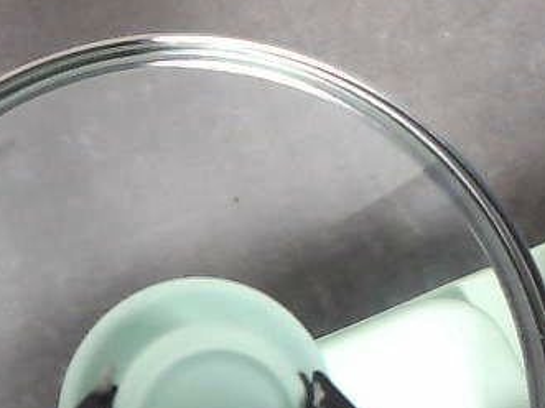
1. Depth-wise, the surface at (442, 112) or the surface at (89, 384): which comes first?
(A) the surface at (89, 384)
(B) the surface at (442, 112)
A
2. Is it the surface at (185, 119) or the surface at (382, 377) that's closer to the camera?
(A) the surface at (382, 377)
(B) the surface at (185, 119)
A
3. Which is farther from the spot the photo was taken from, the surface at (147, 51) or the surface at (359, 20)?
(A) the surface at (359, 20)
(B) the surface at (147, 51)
A
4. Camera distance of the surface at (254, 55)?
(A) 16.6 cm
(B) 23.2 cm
A
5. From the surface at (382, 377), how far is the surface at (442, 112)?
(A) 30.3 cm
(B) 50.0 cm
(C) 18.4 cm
C
